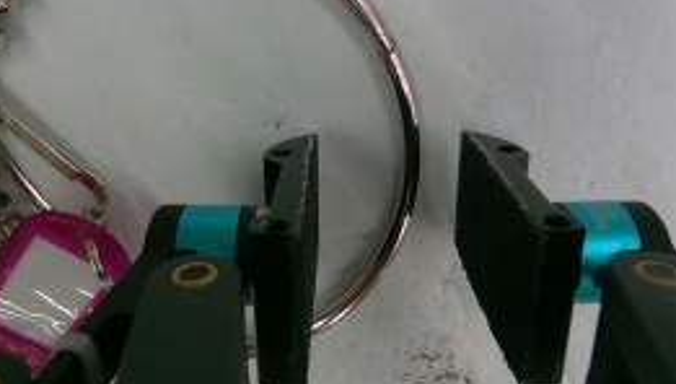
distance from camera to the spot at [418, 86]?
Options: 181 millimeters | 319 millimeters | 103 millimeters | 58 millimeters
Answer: 103 millimeters
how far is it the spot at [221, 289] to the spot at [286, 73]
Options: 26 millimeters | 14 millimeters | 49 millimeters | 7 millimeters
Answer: 49 millimeters
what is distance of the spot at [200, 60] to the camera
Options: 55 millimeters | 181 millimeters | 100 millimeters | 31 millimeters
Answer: 100 millimeters
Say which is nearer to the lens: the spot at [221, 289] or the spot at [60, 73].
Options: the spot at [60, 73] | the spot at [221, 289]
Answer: the spot at [221, 289]
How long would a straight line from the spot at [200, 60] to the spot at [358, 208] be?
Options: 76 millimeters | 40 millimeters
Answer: 40 millimeters
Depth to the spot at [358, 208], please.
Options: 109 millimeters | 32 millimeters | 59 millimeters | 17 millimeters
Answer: 109 millimeters
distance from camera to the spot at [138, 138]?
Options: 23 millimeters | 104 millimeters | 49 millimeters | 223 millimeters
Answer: 104 millimeters
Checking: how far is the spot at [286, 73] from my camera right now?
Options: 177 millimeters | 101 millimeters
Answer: 101 millimeters
